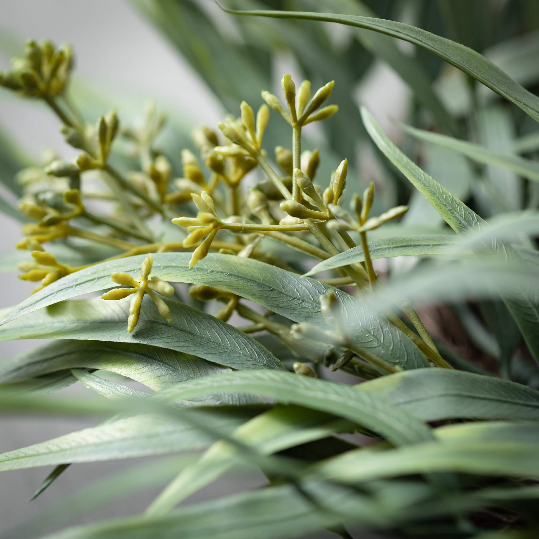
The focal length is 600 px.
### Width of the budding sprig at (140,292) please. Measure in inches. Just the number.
0.9

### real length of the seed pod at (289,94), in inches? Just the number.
0.7

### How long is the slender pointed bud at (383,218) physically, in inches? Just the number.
0.6

